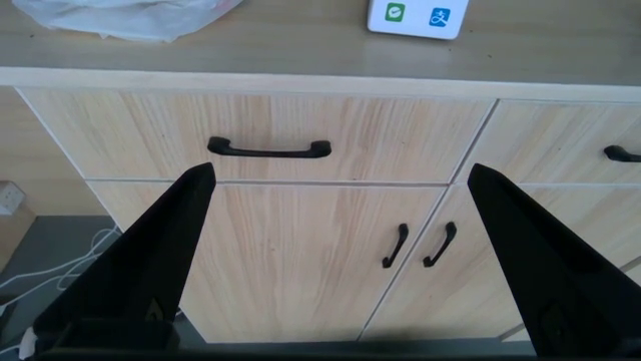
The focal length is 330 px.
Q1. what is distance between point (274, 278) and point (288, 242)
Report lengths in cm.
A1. 13.6

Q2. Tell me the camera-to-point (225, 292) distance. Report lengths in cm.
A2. 64.2

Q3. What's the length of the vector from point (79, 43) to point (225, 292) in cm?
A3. 48.2

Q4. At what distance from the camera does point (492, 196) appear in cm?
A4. 11.2

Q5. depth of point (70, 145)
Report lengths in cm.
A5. 32.3

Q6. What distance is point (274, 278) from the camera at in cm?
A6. 59.4

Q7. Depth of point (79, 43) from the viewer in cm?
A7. 28.7

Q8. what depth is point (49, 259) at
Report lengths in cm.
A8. 116.2

